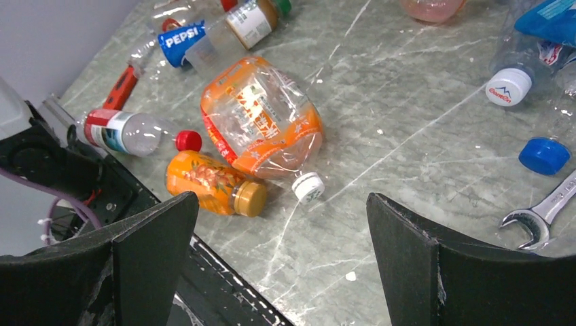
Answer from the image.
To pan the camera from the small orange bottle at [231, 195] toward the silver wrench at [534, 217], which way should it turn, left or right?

Right

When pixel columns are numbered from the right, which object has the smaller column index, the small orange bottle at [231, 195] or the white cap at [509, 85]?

The white cap

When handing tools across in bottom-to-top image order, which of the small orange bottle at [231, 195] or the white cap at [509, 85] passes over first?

The small orange bottle

